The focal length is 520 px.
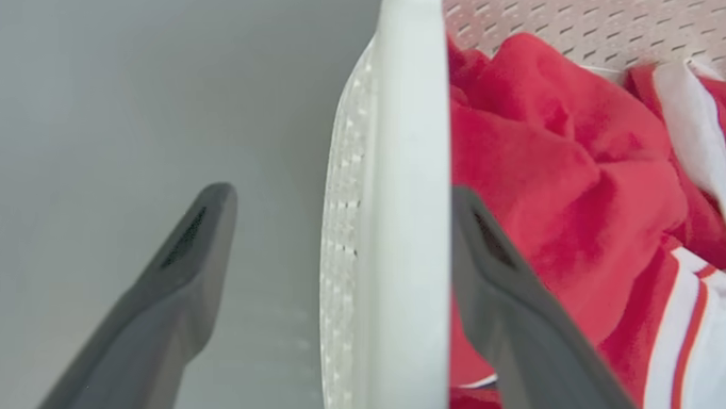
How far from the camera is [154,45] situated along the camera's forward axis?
8.37 inches

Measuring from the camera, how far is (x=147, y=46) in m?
0.21

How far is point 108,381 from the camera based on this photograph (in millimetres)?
64

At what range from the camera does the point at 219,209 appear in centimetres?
9.7
